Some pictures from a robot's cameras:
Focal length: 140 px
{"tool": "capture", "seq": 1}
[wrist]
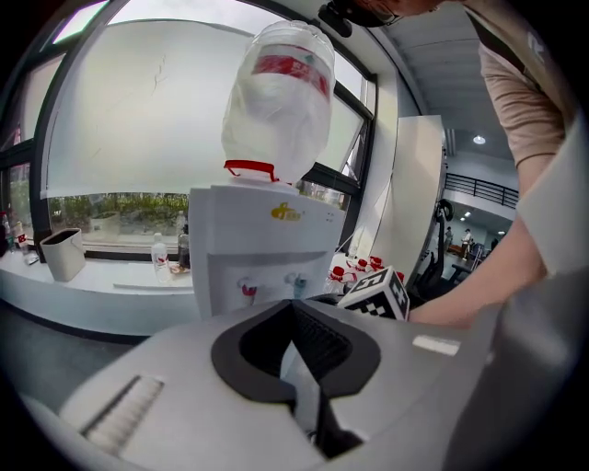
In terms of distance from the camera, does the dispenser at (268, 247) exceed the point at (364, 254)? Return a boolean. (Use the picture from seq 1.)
false
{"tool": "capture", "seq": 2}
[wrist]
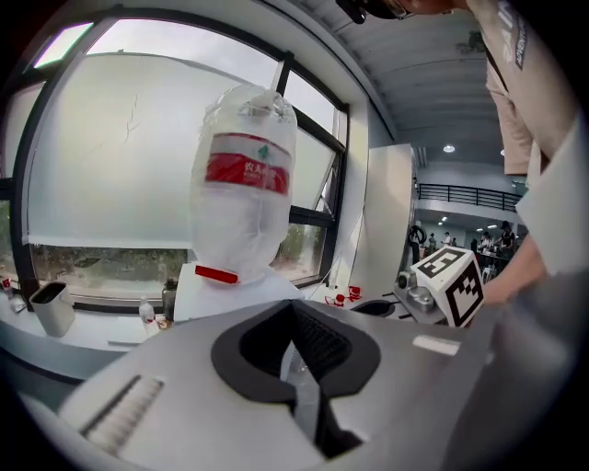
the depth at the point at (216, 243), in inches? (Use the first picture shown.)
7.6
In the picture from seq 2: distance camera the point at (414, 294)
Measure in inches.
4.8
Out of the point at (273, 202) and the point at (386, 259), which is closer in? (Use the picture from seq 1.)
point at (273, 202)
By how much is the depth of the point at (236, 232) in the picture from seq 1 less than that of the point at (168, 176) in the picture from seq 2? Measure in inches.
15.4
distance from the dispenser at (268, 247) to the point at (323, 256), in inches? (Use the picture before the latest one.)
5.8
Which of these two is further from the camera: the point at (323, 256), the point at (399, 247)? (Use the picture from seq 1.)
point at (399, 247)
